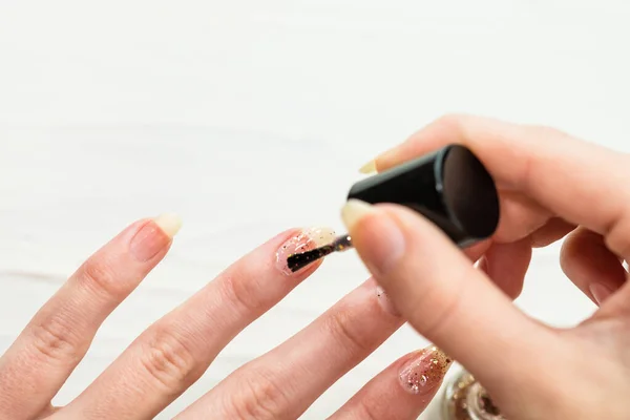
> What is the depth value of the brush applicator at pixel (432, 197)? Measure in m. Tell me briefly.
Around 0.247 m.
